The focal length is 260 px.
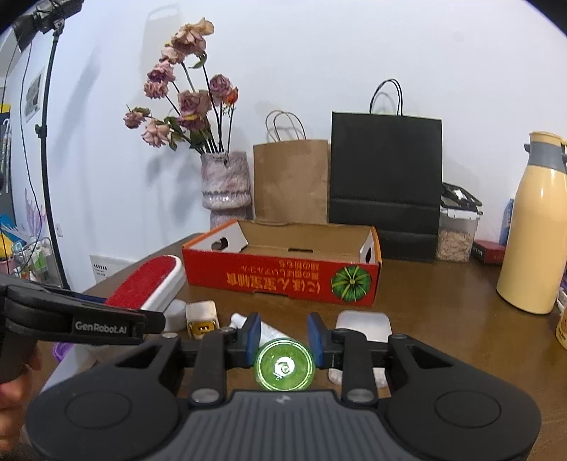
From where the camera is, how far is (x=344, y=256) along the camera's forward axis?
0.575m

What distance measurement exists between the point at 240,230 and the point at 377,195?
1.078 ft

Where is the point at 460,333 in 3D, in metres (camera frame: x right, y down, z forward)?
(0.242, 0.106, 0.293)

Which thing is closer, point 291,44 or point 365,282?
point 365,282

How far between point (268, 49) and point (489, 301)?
0.807 metres

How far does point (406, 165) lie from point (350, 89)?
0.258 metres

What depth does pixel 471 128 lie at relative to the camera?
0.497 meters

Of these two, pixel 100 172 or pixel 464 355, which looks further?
pixel 100 172

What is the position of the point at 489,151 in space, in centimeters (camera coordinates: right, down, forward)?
(54.1, -27.6, 50.1)

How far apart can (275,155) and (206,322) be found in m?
0.477

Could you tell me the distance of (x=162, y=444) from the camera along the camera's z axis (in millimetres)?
37

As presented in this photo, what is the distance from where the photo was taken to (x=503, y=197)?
52.5cm

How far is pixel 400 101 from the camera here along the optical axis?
52.4 cm

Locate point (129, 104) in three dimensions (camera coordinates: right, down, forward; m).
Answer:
(-0.591, -0.577, 0.751)

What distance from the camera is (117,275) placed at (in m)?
0.491

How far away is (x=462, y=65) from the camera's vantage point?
0.436 meters

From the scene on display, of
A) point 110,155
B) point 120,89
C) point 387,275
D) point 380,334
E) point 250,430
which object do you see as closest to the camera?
point 250,430

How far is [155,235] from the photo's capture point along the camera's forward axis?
90.6cm

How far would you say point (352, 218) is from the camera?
566 millimetres

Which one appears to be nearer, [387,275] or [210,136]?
[387,275]

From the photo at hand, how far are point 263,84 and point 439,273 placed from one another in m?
0.652

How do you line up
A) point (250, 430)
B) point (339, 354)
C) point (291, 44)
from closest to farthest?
point (250, 430), point (339, 354), point (291, 44)

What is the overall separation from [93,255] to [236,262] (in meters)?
1.125
